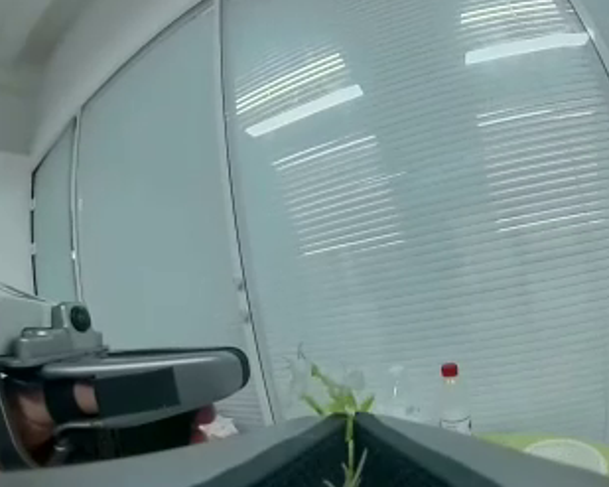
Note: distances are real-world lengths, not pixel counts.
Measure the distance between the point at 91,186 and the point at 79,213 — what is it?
0.178m

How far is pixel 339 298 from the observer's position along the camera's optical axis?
0.773 metres

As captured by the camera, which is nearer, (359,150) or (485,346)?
(485,346)

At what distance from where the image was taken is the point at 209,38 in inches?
42.06

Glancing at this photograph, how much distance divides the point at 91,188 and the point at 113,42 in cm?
87.5

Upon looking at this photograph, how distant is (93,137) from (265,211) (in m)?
1.255

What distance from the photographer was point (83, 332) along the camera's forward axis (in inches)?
7.37

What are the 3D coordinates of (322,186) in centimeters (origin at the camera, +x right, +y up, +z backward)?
(4.7, 15.8, -81.2)

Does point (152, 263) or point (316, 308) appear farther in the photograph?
point (152, 263)

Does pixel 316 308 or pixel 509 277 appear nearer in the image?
pixel 509 277

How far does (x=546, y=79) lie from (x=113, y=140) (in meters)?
1.698

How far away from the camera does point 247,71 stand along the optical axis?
964mm

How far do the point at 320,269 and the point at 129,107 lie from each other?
1231 mm

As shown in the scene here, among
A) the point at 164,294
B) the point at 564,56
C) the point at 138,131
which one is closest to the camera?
the point at 564,56

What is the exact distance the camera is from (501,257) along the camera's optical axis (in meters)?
0.591

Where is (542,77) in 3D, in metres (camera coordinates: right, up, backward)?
(0.569, 0.428, -0.546)

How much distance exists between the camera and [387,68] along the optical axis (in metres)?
0.744

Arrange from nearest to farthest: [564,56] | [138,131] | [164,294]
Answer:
[564,56]
[164,294]
[138,131]

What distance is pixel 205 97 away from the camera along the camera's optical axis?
103.5cm

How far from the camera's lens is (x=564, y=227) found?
1.715ft

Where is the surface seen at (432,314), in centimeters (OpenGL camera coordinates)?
(30.9, -17.1, -66.1)

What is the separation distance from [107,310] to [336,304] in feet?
3.709

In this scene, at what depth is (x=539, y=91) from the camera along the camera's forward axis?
552 millimetres
